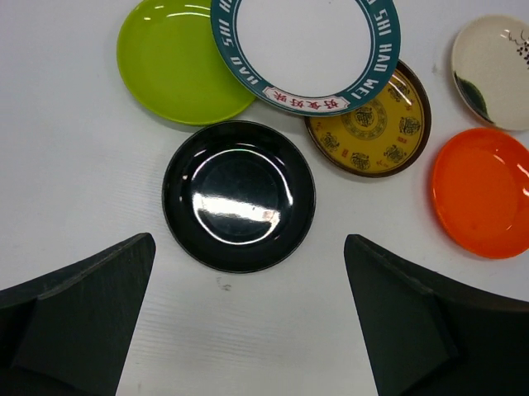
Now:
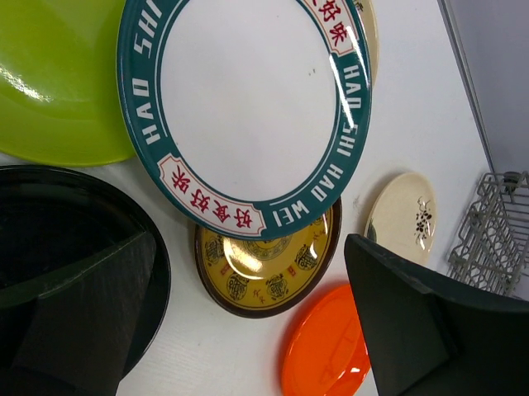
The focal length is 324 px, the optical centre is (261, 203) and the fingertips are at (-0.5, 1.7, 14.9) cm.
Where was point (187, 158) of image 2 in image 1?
[278, 86]
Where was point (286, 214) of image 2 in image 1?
[362, 91]
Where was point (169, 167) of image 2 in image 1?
[269, 92]
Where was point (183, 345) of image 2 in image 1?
[342, 216]
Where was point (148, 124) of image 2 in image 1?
[248, 76]
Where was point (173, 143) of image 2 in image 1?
[266, 82]
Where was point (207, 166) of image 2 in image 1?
[293, 85]
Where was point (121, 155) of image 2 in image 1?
[245, 103]
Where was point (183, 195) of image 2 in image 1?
[284, 102]
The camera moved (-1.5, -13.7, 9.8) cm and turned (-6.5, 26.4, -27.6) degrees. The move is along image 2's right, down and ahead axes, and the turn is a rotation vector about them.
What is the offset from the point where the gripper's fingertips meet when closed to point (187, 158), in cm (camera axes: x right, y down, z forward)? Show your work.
Match in image 1: (278, 86)
Lens distortion: small
With the camera's turn undone = (278, 86) rotated by (6.5, -26.4, 27.6) degrees = (194, 23)
Disparity in y = 23 - 158 = -135 px
Pixels from centre = 23 - 203 = -180 px
Depth = (focal length * move down - pixels from centre * move ahead) / disparity = (324 * (-13.7) - (-180) * 9.8) / (-135) = (-4438.8 - (-1764)) / (-135) = -2674.8 / (-135) = 19.8 cm
Right of the camera = (x - centre x) * depth / focal length = (187 - 261) * 19.8 / 324 = -4.5 cm
Down from the camera = (y - centre y) * depth / focal length = (158 - 203) * 19.8 / 324 = -2.8 cm
Offset = (right, down, depth) - fingertips = (-4.5, -2.8, 19.8) - (-0.5, 1.7, 14.9) = (-4.0, -4.5, 4.9) cm
Is that point where the fingertips would close? no
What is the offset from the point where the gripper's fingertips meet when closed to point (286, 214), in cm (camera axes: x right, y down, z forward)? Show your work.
Match in image 1: (362, 91)
Lens distortion: small
With the camera's turn undone = (362, 91) rotated by (6.5, -26.4, 27.6) degrees = (263, 82)
Disparity in y = 82 - 214 = -132 px
Pixels from centre = 82 - 203 = -121 px
Depth = (focal length * move down - pixels from centre * move ahead) / disparity = (324 * (-13.7) - (-121) * 9.8) / (-132) = (-4438.8 - (-1185.8)) / (-132) = -3253 / (-132) = 24.6 cm
Right of the camera = (x - centre x) * depth / focal length = (286 - 261) * 24.6 / 324 = 1.9 cm
Down from the camera = (y - centre y) * depth / focal length = (214 - 203) * 24.6 / 324 = 0.8 cm
Offset = (right, down, depth) - fingertips = (1.9, 0.8, 24.6) - (-0.5, 1.7, 14.9) = (2.4, -0.9, 9.7) cm
Is that point where the fingertips would close? no
